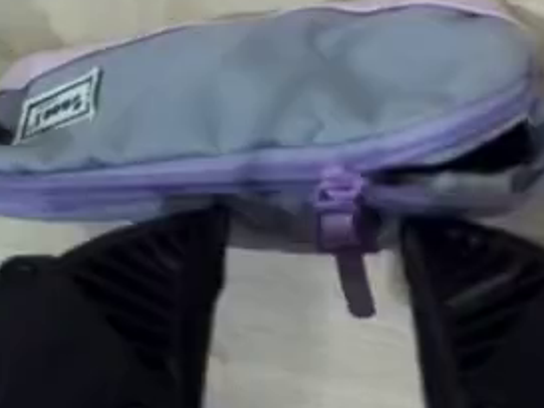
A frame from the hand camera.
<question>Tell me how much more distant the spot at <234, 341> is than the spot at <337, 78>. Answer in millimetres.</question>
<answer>112 mm.</answer>
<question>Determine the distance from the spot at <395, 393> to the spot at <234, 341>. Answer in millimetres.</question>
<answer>73 mm.</answer>
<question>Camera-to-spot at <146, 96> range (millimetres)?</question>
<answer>237 mm.</answer>
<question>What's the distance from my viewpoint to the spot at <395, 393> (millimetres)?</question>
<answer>308 mm.</answer>
